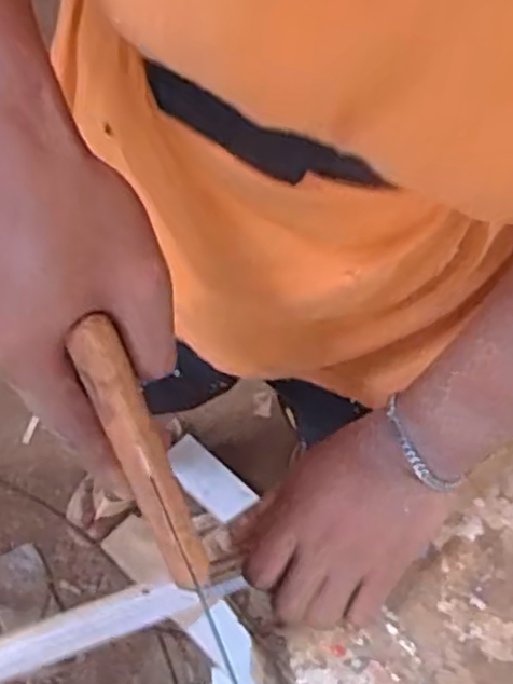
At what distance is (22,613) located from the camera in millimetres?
1165

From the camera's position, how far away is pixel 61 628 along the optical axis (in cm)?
39.9

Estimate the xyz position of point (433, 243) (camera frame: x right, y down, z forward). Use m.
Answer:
(0.089, -0.045, 0.392)

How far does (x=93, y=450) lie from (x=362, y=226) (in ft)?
0.58

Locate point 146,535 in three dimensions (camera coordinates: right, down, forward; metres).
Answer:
(-0.194, 0.343, 1.238)

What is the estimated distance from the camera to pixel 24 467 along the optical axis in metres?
1.35

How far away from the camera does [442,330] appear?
471 mm

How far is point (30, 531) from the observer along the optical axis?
1.27 metres

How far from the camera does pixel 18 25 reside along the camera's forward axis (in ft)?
0.97

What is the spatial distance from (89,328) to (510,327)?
0.596 feet

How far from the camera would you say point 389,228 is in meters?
0.38

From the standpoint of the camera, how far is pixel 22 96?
28.9cm

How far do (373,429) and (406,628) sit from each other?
0.12m

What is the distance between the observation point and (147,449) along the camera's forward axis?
0.30m

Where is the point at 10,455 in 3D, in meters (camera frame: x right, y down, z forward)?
(-0.466, 0.221, 1.363)
